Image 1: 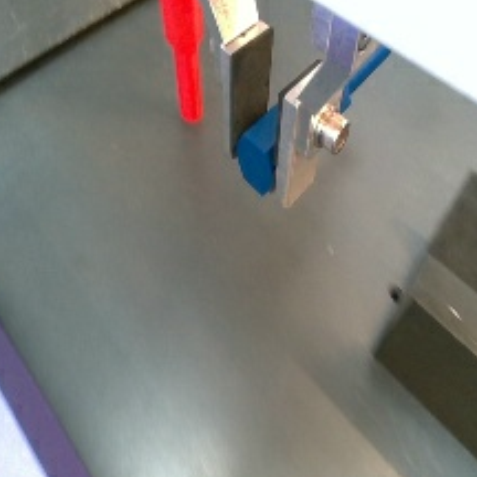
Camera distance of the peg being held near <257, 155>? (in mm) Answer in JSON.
{"estimate_mm": 150}
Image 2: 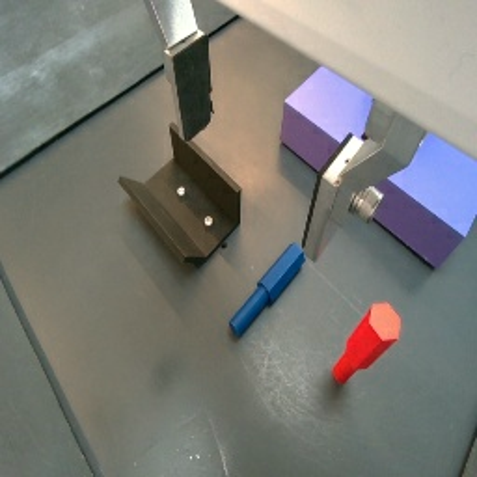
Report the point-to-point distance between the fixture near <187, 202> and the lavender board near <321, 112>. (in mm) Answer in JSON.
{"estimate_mm": 189}
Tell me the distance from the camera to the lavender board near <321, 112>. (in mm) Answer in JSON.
{"estimate_mm": 366}
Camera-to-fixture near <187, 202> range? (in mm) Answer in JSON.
{"estimate_mm": 365}
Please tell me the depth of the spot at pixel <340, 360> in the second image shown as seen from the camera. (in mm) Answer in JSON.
{"estimate_mm": 266}
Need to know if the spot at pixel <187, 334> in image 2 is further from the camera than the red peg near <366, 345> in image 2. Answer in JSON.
{"estimate": true}
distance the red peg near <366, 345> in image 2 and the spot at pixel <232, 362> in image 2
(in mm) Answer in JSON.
{"estimate_mm": 129}
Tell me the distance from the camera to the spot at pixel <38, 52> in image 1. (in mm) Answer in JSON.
{"estimate_mm": 256}
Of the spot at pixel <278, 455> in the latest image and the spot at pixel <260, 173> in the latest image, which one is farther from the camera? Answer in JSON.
{"estimate": "spot at pixel <260, 173> in the latest image"}
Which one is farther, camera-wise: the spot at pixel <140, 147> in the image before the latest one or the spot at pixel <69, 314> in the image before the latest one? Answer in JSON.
{"estimate": "spot at pixel <140, 147> in the image before the latest one"}
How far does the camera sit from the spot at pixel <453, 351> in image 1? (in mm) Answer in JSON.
{"estimate_mm": 132}
